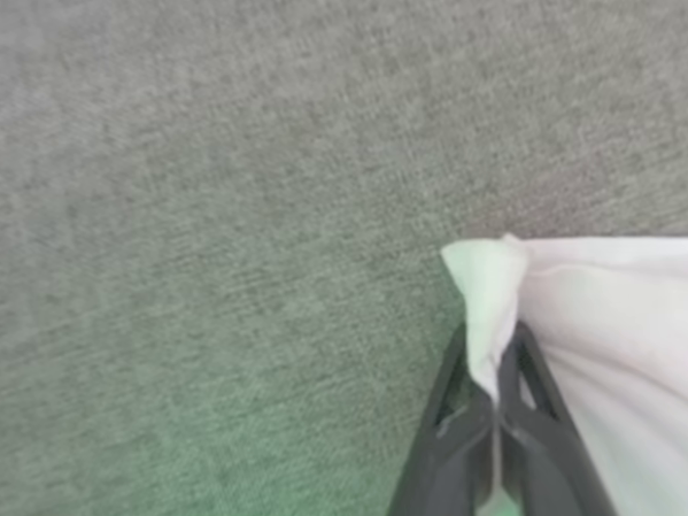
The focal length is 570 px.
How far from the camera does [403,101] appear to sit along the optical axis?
0.362 ft

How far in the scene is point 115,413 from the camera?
0.119m

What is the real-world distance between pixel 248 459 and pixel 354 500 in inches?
0.83

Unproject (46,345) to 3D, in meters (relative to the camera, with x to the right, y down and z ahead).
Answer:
(-0.054, 0.016, 0.122)

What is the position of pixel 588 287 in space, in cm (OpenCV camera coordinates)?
(4.4, 0.5, 9.6)

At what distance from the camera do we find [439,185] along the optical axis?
10.8 centimetres

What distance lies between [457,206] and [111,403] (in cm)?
7.4

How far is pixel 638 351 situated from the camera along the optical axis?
88 millimetres

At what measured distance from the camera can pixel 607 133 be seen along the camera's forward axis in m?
0.103

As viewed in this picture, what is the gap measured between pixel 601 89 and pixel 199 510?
0.111 metres

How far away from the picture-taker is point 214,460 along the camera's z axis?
11.5 cm

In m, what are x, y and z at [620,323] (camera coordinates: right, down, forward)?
(0.047, 0.012, 0.091)

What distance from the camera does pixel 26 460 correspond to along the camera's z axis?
122 mm

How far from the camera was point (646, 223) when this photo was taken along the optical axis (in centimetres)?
10.1

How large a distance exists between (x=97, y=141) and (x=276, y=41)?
3.9cm

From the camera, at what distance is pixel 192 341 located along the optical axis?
11.6 cm

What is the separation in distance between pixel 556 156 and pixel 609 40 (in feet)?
0.086

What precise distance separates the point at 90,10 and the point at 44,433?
0.081 metres

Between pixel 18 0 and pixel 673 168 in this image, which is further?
pixel 18 0
